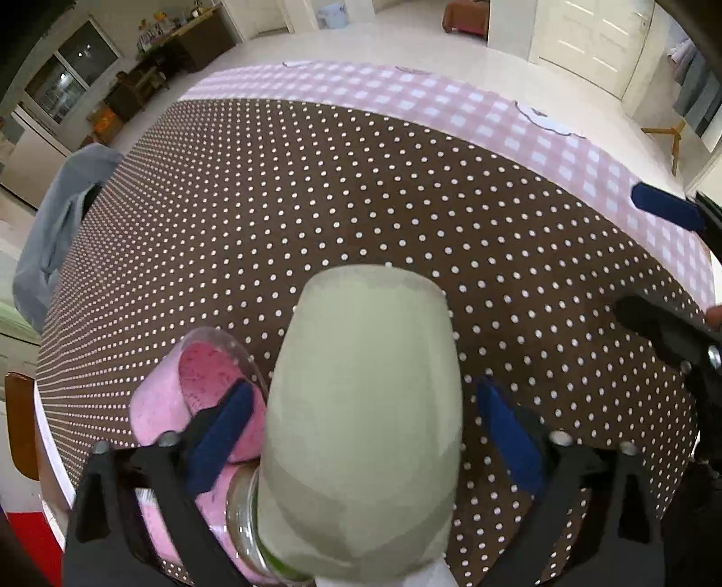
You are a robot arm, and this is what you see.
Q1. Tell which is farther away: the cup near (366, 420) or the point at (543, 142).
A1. The point at (543, 142).

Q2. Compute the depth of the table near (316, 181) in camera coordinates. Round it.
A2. 15 cm.

